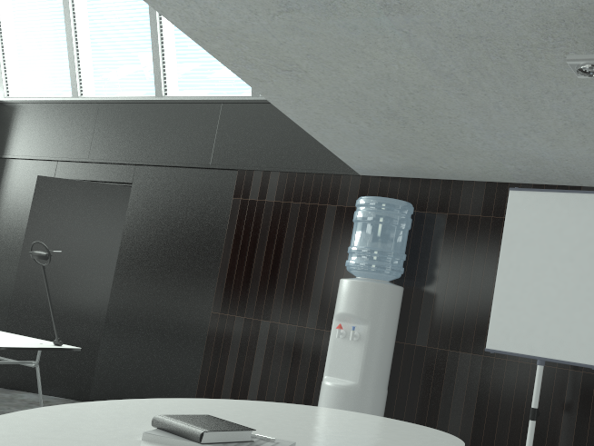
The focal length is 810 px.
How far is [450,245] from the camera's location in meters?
5.17

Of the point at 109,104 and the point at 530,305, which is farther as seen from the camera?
the point at 109,104

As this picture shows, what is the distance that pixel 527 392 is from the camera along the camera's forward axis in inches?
187

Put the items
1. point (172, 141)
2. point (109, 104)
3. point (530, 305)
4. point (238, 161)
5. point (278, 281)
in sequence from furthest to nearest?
point (109, 104)
point (172, 141)
point (238, 161)
point (278, 281)
point (530, 305)

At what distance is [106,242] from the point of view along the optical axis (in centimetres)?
685

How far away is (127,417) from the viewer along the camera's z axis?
6.82 feet

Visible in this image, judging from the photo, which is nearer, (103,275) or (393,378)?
(393,378)

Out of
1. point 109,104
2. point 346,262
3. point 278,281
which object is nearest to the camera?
point 346,262

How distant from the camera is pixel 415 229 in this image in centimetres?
532

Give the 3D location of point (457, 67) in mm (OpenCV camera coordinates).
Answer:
(737, -714, 3668)

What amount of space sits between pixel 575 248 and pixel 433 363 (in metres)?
1.26

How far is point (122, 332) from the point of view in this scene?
6566mm

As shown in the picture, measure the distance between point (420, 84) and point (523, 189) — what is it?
1.06 m

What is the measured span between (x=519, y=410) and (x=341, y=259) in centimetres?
158

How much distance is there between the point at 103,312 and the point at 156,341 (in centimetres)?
69

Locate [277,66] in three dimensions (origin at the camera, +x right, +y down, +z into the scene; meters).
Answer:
(-0.10, -0.80, 4.15)

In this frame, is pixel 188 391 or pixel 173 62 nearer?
pixel 188 391

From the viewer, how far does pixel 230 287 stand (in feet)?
19.9

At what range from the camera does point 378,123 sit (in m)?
4.59

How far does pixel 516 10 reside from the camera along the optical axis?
3.08 metres

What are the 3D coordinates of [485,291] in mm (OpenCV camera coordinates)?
(1185, 429, 4992)

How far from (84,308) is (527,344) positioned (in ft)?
12.7

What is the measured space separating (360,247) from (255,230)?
124 cm
